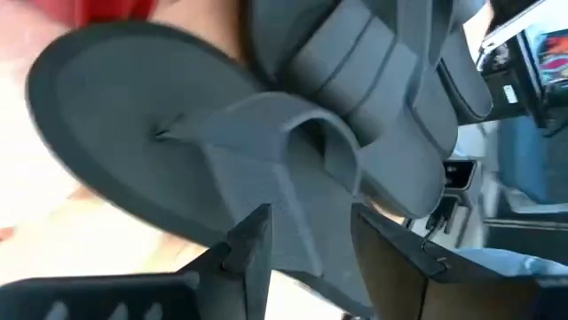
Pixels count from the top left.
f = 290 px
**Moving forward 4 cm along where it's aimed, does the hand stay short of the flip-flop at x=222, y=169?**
No

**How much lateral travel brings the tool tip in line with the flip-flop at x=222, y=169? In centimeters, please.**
Left: 4.0 cm

